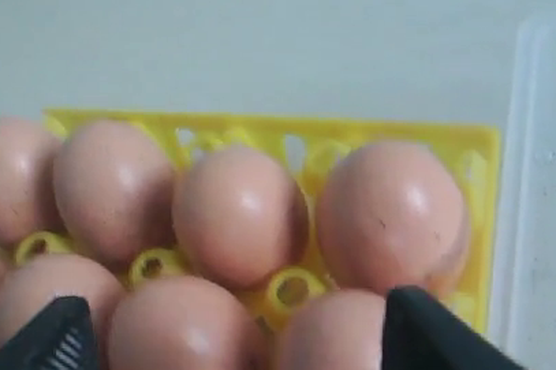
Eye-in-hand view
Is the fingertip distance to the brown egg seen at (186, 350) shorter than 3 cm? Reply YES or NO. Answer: NO.
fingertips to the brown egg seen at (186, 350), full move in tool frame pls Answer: 1.2 cm left; 3.1 cm down; 3.9 cm forward.
